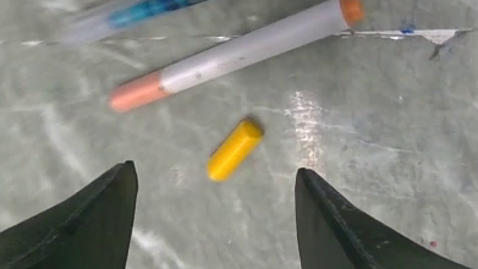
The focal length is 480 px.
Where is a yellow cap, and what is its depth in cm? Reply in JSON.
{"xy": [246, 136], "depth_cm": 22.0}
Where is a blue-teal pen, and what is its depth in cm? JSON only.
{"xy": [108, 20], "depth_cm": 21.9}
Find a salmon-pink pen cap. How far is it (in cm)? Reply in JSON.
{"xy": [143, 91], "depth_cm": 22.4}
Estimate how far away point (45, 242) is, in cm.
8.6
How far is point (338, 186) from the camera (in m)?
0.224
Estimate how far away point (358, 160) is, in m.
0.217
